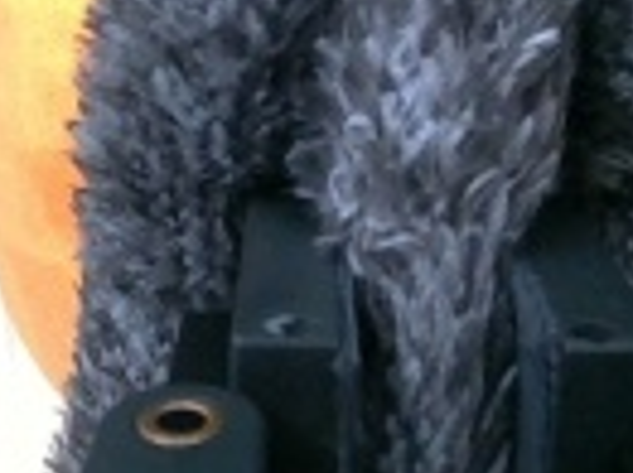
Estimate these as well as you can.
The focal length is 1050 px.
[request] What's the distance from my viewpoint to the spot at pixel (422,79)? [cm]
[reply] 8 cm, roughly.
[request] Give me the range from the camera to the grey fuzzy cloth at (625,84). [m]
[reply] I'd say 0.08 m.
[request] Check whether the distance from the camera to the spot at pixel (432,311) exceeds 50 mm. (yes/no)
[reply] Yes.
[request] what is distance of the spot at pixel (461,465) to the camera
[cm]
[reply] Close to 8 cm.
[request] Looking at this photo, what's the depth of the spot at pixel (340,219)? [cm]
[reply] It's 8 cm away.
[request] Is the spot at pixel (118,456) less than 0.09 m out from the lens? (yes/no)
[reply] Yes.
